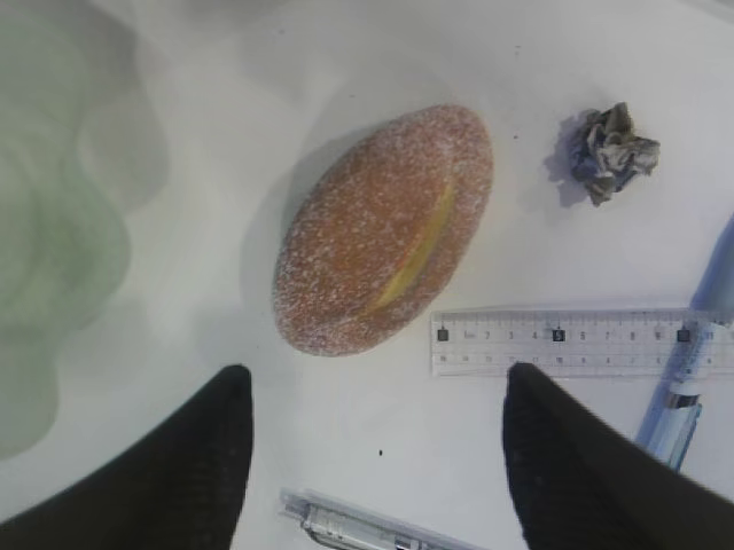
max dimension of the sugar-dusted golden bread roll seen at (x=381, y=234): 11.4 centimeters.
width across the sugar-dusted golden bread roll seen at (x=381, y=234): 5.8 centimeters.
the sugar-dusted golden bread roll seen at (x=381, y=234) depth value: 19.2 centimeters.
